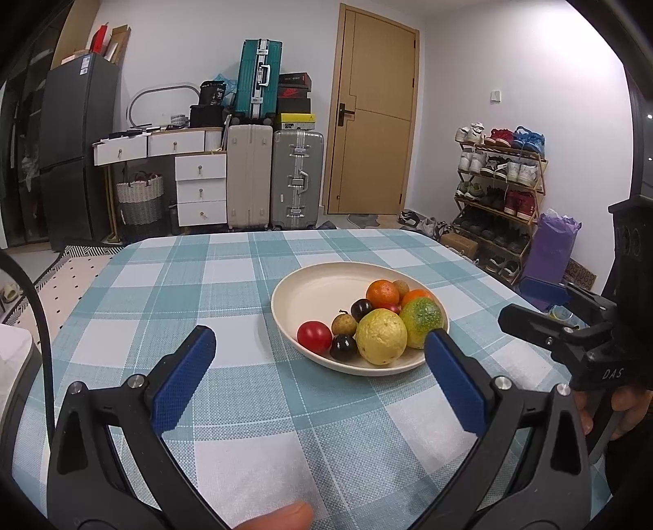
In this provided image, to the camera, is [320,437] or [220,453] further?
[320,437]

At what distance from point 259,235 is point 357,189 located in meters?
2.007

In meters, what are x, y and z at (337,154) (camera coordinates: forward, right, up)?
(2.145, 0.162, 0.912)

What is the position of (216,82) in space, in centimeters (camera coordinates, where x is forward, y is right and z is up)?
(124.3, -67.0, 111.9)

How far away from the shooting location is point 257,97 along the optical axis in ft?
4.461

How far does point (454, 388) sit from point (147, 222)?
5.870 feet

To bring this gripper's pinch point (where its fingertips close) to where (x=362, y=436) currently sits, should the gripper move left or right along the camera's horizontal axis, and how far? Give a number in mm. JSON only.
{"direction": "right", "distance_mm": 32}

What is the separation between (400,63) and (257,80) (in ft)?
5.152

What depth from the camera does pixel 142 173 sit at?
1542 mm

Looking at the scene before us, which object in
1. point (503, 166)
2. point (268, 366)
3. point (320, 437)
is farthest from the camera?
point (503, 166)

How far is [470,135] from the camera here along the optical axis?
54.28 inches

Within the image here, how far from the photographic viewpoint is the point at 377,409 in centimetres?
17.1

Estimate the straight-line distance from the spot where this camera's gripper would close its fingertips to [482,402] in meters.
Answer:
0.091

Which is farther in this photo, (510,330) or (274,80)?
(274,80)

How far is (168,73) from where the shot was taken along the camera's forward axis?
130.7 centimetres

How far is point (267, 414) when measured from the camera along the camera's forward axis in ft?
0.528

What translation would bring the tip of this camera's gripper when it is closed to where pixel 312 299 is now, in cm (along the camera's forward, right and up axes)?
(17.2, -0.8, -1.9)

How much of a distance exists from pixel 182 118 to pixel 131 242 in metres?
0.951

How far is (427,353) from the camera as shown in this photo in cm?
10.3

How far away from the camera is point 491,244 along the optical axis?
1381 mm

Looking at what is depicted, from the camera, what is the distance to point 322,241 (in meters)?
0.501

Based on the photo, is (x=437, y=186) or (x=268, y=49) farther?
(x=437, y=186)

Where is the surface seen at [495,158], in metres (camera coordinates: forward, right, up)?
(1.300, 1.193, 0.652)

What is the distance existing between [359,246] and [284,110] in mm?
1473

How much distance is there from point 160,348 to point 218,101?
1644 mm

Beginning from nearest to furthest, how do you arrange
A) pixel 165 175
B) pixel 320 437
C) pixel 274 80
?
pixel 320 437 < pixel 274 80 < pixel 165 175

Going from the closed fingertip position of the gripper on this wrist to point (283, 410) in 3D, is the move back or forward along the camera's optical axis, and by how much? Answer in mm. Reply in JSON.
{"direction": "forward", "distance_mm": 35}
